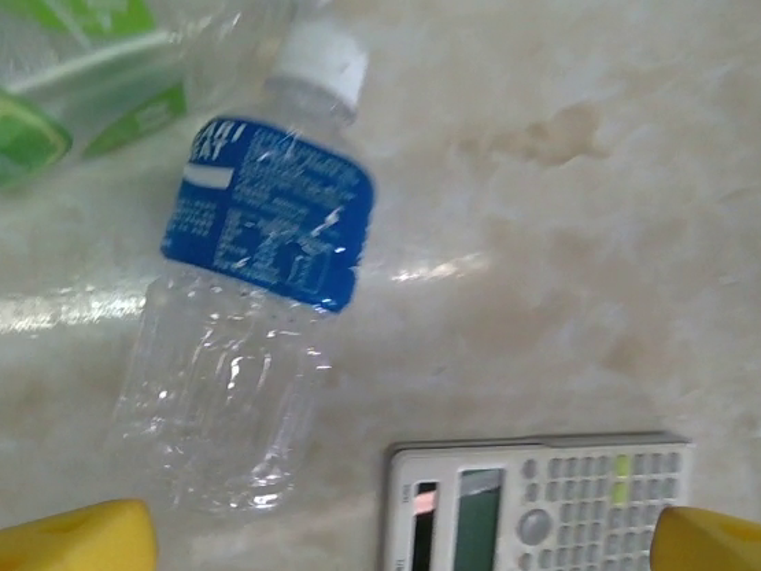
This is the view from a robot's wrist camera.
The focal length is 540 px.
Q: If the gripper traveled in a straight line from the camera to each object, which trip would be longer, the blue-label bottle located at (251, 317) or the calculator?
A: The calculator.
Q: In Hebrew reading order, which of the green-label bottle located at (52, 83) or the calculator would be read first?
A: The calculator.
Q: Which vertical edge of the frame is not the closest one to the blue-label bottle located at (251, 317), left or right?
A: Right.
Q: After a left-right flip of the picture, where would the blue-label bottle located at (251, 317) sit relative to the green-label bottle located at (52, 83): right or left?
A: Left.
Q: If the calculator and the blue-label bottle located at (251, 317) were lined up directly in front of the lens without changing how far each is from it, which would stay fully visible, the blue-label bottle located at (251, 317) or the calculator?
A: The blue-label bottle.
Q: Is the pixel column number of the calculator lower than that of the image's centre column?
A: No.
